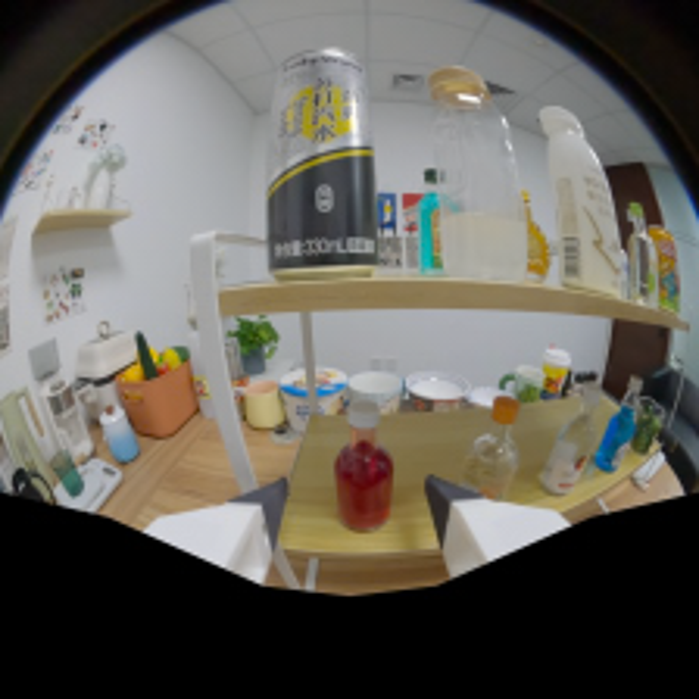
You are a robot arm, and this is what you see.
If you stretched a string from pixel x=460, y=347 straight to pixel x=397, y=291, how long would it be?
203.0 cm

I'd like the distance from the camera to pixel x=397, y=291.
9.6 cm

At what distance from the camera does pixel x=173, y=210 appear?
91.3 cm

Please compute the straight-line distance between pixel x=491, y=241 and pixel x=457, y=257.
2.0 cm

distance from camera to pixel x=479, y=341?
193.3 cm

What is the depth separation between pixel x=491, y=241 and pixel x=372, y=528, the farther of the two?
5.4 cm

